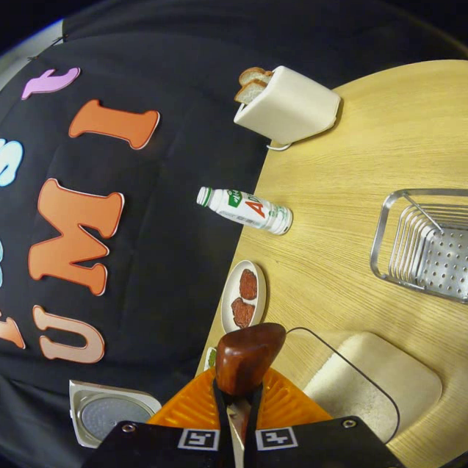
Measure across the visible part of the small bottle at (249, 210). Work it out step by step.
Real span ≈ 17.7 cm
Edge pixels: (197, 194), (291, 223)
Apparent span = √((291 − 197)² + (223 − 194)²) = 98 px
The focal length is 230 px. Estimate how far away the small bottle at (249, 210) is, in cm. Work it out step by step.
Distance from the camera = focal length × real span / apparent span = 230 × 17.7 / 98 = 41.5 cm
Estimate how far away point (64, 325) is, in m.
0.675
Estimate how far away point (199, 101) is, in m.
0.552
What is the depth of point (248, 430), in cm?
6.8
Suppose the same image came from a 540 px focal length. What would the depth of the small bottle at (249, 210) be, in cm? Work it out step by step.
Distance from the camera = focal length × real span / apparent span = 540 × 17.7 / 98 = 97.5 cm
